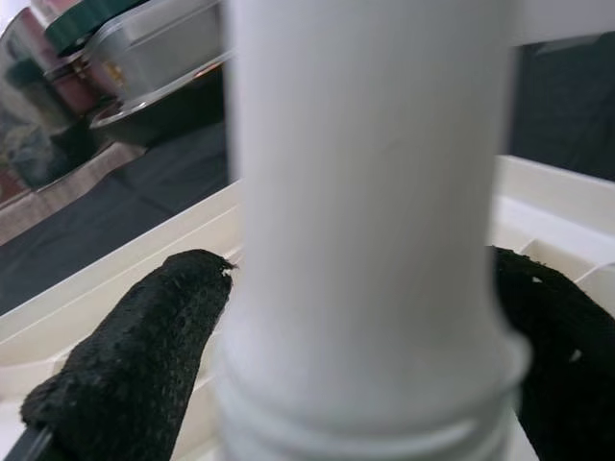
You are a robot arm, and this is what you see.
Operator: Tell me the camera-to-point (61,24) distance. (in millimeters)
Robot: 694mm
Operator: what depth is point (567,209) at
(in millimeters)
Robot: 200mm
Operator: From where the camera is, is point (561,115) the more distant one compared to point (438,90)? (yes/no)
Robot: yes
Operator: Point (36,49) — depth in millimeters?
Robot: 853mm
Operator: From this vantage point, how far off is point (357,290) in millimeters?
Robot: 61mm
